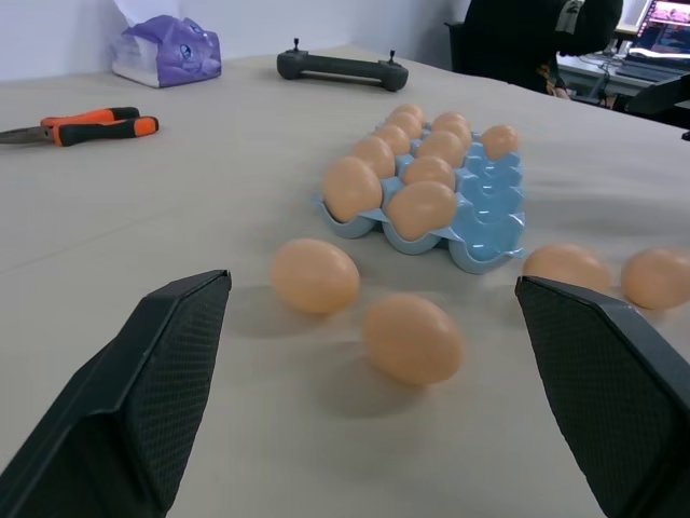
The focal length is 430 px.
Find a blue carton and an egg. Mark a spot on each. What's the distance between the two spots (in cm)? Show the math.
Blue carton: pixel (482, 236), depth: about 27.7 cm
Egg: pixel (413, 340), depth: about 17.4 cm
Gap across the image: about 7.9 cm
Depth gap = 27.7 - 17.4 = 10.3 cm
Straight-line distance = sqrt(gap across the image^2 + depth gap^2) = sqrt(7.9^2 + 10.3^2) = 13.0 cm
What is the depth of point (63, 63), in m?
0.578
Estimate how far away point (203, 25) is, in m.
0.708
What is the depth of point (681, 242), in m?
0.340
